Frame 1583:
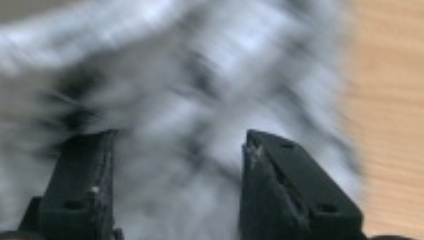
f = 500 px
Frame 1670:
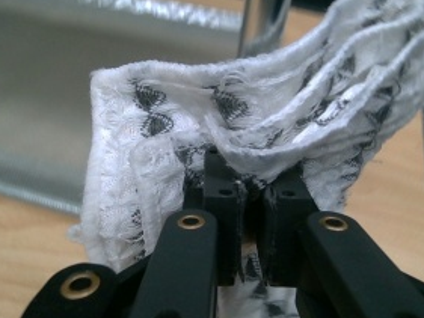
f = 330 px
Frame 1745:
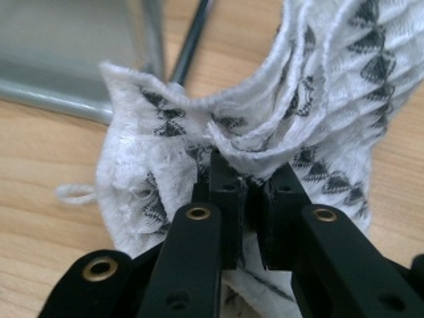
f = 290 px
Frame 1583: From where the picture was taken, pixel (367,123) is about 21.8 cm away.
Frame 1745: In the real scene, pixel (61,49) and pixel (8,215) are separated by 9.2 cm, point to point.
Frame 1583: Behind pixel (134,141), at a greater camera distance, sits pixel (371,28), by 12.4 cm.
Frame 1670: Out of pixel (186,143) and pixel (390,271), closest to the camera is pixel (390,271).
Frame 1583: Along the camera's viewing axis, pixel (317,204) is 7.9 cm out.
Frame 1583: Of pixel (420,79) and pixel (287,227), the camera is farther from pixel (420,79).
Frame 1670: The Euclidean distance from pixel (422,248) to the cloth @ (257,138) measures 18.2 cm.
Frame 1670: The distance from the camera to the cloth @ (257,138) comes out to 9.6 cm.
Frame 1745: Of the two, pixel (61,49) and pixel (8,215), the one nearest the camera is pixel (8,215).
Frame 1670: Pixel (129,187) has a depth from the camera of 10.6 cm.
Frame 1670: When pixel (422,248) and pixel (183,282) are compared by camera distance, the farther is pixel (422,248).
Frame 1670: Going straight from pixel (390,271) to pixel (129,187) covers 7.7 cm.
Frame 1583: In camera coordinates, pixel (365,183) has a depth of 19.9 cm.
